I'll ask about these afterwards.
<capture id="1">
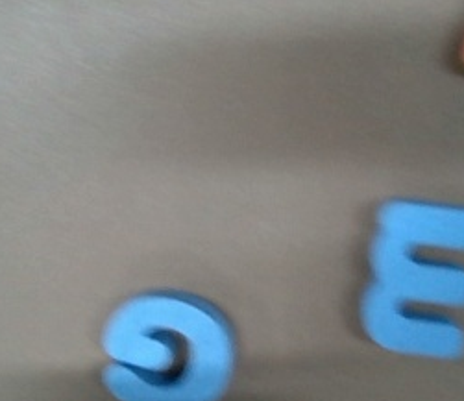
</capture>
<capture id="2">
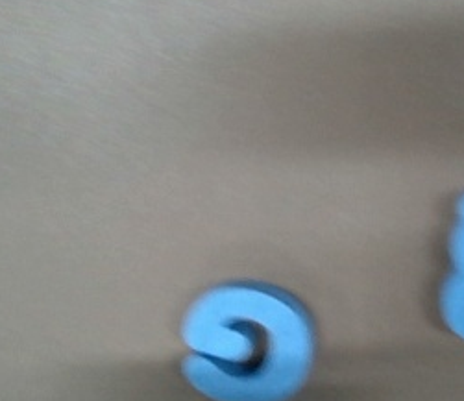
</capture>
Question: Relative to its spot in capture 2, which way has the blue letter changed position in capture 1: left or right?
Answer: left

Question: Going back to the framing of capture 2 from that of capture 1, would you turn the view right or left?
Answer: left

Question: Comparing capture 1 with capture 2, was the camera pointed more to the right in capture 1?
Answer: yes

